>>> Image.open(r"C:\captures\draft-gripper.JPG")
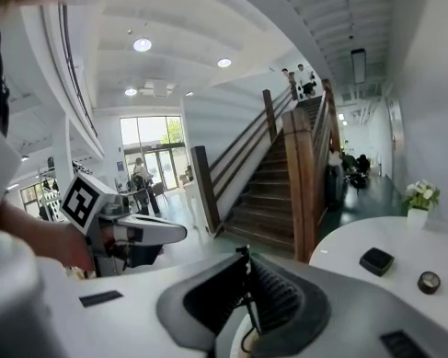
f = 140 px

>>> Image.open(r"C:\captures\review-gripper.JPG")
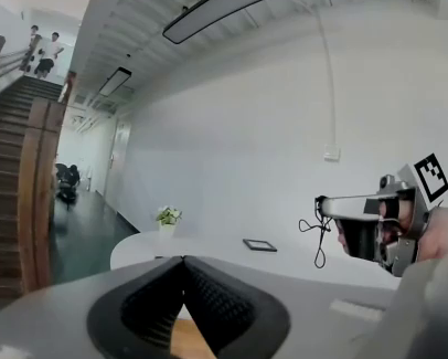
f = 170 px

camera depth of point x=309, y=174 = 105 centimeters.
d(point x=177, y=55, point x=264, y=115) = 159 centimeters.
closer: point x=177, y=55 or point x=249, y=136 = Point x=249, y=136.
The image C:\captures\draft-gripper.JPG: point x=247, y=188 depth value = 239 centimeters.
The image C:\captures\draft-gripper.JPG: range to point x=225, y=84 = 225 centimeters.
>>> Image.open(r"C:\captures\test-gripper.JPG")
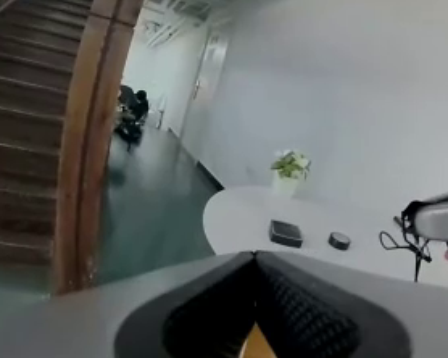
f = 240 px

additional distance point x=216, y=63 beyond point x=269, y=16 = 109 centimeters.
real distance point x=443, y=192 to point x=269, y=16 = 216 centimeters.
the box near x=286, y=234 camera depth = 48 centimeters.
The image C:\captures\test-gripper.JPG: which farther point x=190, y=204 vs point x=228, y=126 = Point x=228, y=126.
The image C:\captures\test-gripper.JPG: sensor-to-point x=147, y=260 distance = 145 centimeters.
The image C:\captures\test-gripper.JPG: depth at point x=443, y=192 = 80 centimeters.
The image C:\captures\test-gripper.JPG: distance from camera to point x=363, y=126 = 118 centimeters.
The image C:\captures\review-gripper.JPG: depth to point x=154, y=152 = 212 centimeters.
